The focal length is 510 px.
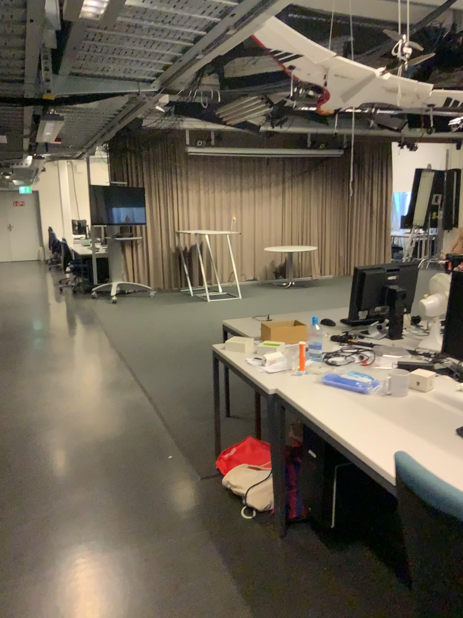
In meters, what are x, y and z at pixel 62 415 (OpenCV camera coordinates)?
(-1.25, 0.84, 3.84)

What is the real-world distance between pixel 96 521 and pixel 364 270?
80.0 inches

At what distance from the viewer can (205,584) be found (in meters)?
2.14

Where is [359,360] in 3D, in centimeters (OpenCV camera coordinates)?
(66, 30, 265)

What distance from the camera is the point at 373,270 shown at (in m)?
3.12

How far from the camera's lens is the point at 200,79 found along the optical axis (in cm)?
248

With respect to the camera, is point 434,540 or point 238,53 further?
point 238,53

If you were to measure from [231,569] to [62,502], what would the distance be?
1.02m

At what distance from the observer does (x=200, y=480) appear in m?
2.92

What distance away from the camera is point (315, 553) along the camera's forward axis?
7.54 ft

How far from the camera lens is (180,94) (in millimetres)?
2756

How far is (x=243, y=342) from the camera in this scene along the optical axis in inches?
117

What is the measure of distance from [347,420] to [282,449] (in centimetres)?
47

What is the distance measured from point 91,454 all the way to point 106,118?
91.9 inches

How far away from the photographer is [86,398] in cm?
418

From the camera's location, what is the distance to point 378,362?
103 inches

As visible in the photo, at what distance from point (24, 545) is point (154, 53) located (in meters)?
2.25

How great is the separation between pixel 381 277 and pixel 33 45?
7.19ft

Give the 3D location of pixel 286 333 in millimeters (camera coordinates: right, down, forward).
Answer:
(343, 188, 3125)

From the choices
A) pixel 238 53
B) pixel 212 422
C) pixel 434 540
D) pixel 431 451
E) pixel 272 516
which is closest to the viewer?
pixel 434 540

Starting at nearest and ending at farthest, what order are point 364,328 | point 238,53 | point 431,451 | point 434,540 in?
point 434,540
point 431,451
point 238,53
point 364,328

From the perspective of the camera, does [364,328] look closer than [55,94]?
No

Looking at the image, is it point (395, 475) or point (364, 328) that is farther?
point (364, 328)
